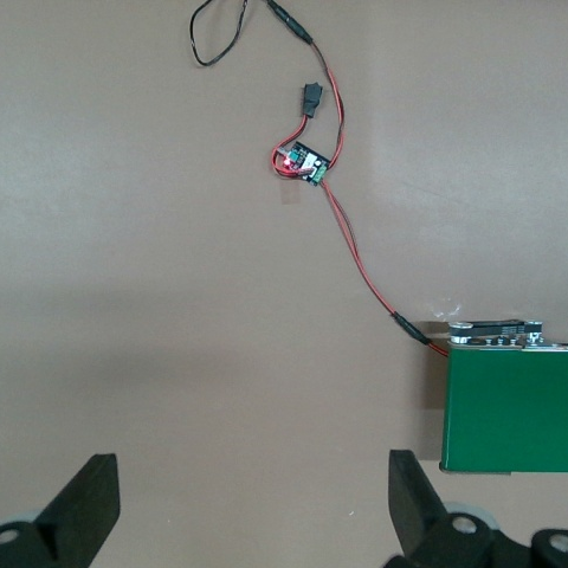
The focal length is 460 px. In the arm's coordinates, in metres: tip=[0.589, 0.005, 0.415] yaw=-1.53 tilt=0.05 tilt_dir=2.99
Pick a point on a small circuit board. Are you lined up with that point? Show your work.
Small circuit board: at (301, 159)
Going straight down, the gripper lands at: (280, 292)
Offset right in the picture ≈ 0.028 m
Offset up in the picture ≈ 0.162 m
Picture right, in the arm's axes = (cos(yaw), sin(yaw)) = (cos(-1.53), sin(-1.53)) = (0.041, -0.999)
Picture up, in the arm's axes = (-sin(yaw), cos(yaw)) = (0.999, 0.041)
Move = offset right × picture right + offset up × picture up = 0.028 × (0.041, -0.999) + 0.162 × (0.999, 0.041) = (0.163, -0.021) m
Goal = tip + move = (0.589, 0.005) + (0.163, -0.021) = (0.752, -0.016) m
Distance to move = √(0.163² + (-0.021)²) = 0.164 m
Lined up (within 0.02 m)? 0.164 ≥ 0.02, so no
